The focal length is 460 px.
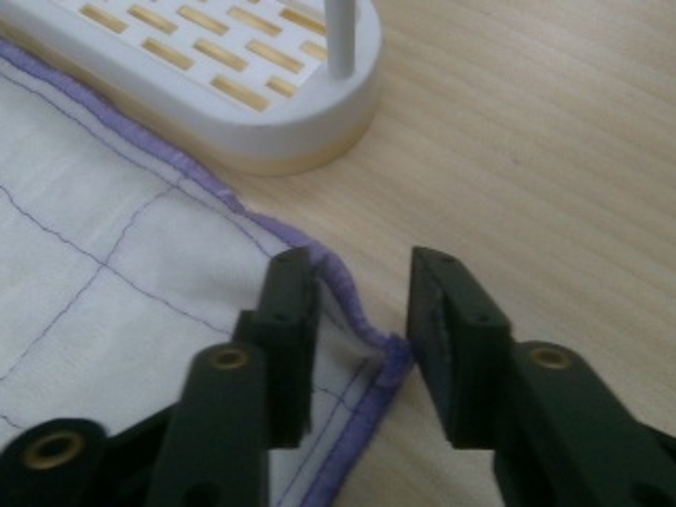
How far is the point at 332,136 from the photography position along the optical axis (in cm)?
13.5

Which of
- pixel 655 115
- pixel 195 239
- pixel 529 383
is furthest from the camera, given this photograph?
pixel 655 115

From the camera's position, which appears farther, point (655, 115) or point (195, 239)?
point (655, 115)

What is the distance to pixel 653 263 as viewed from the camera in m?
0.129

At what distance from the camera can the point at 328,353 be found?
101 mm

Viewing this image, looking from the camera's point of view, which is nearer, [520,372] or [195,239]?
[520,372]

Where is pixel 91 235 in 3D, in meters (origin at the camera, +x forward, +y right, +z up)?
(0.130, -0.071, 0.005)

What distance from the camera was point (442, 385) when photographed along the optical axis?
8.0cm

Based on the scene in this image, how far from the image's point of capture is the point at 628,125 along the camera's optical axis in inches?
5.77

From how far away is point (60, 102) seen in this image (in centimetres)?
16.0

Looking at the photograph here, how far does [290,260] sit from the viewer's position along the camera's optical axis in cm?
9.3

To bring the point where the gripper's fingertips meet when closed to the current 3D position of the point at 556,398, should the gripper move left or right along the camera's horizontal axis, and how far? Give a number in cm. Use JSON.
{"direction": "right", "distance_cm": 2.5}

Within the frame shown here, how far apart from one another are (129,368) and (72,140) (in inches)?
3.30

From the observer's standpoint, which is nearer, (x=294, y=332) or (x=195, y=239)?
(x=294, y=332)

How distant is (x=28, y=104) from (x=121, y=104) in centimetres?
3.7

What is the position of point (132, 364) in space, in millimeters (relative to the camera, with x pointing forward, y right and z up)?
(124, -57, -31)

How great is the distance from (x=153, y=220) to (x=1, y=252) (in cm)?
4.5

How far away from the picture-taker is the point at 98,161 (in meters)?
0.147

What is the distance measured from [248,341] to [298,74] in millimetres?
101

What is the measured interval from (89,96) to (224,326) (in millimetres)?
108

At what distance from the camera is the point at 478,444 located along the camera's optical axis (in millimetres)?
77

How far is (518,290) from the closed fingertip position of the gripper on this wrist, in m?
0.048

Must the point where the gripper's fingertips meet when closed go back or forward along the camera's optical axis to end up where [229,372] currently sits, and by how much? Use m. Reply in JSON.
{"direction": "back", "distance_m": 0.048}

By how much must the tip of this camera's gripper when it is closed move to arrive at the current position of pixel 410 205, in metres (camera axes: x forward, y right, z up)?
(0.027, 0.018, 0.021)

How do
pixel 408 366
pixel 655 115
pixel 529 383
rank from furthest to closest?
pixel 655 115 > pixel 408 366 > pixel 529 383

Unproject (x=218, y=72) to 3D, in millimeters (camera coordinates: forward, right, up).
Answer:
(148, -39, 59)

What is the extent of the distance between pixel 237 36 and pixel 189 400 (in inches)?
5.26
